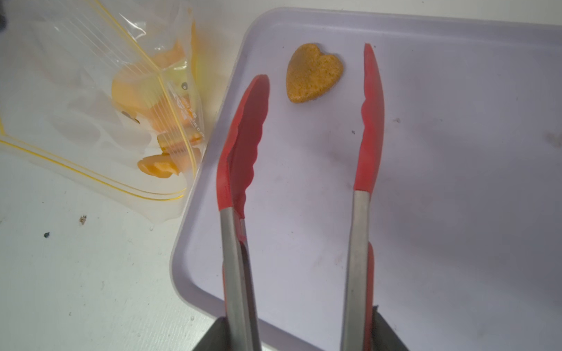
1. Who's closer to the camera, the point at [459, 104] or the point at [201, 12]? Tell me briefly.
Looks like the point at [459, 104].
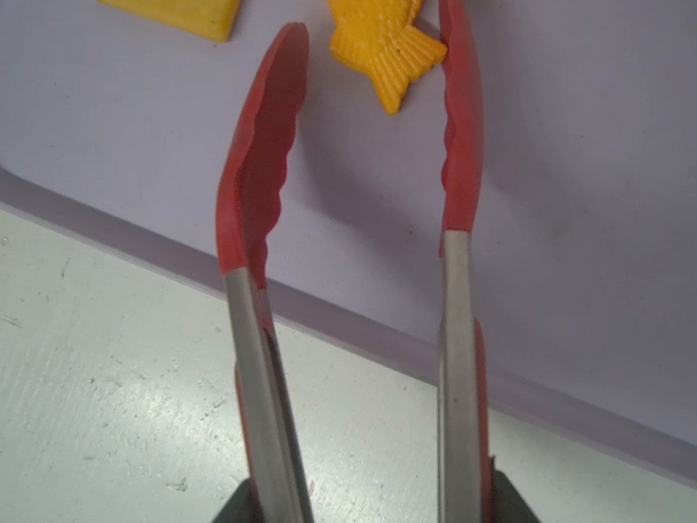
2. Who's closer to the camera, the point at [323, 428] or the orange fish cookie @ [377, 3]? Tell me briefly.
Looks like the orange fish cookie @ [377, 3].
